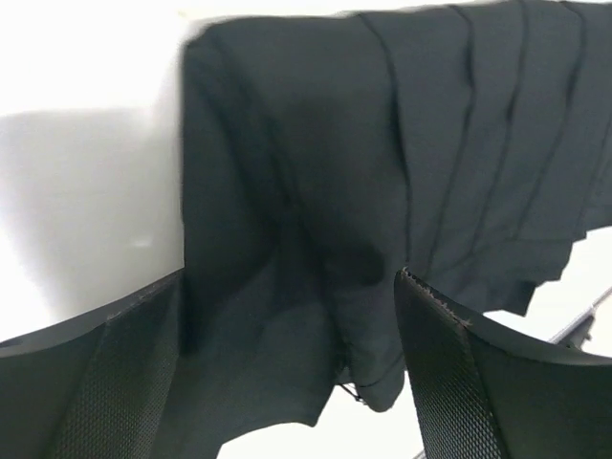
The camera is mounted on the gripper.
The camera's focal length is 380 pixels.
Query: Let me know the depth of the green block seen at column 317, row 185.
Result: Not found.
Query: How far away does the spot at pixel column 96, row 330 sit from the point where this was shot?
Result: ~8.6 centimeters.
Query: Do you have the clothing in sight?
Result: Yes.
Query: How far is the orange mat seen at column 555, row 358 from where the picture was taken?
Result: Not in view.
